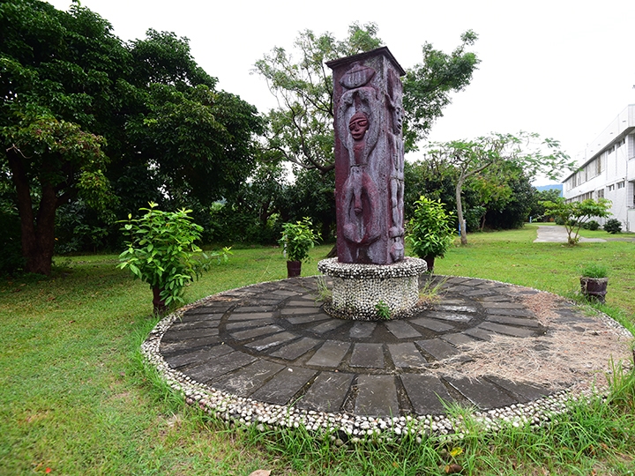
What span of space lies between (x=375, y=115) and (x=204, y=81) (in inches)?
253

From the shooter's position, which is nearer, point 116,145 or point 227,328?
point 227,328

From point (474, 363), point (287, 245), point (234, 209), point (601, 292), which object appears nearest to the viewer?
point (474, 363)

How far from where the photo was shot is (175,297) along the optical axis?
147 inches

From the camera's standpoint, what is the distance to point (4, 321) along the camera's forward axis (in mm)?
4310

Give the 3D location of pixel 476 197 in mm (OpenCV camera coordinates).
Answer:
(9532, -2399, 19488)

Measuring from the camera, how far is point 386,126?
11.6ft

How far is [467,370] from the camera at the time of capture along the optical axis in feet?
7.22

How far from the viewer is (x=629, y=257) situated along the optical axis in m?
7.74

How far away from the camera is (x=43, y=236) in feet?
23.5

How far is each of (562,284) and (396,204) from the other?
3544 mm

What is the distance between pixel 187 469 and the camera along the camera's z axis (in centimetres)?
168

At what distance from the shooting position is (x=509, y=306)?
3626mm

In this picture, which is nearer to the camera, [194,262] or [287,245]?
[194,262]

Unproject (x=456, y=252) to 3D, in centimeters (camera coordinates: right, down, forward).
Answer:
(436, 45, 1026)

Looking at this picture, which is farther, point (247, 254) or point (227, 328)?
point (247, 254)

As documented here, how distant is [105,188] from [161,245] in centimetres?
257

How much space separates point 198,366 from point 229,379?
384 millimetres

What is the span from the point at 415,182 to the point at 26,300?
10.1 metres

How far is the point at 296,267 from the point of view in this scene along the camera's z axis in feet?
20.0

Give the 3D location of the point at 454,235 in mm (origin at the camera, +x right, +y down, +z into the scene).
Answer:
(2755, -44, 6569)

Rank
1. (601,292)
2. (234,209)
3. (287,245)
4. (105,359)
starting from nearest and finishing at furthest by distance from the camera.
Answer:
(105,359) → (601,292) → (287,245) → (234,209)

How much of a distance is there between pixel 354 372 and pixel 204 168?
232 inches
